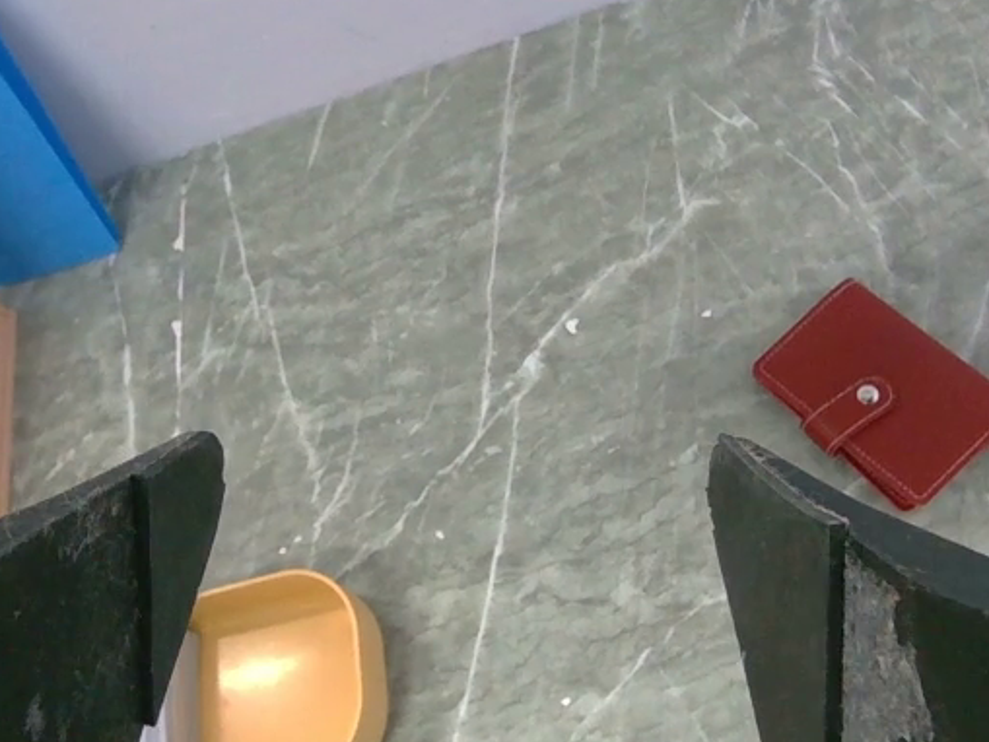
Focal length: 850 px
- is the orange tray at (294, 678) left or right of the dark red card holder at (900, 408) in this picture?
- left
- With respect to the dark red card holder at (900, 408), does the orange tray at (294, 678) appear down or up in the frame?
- down
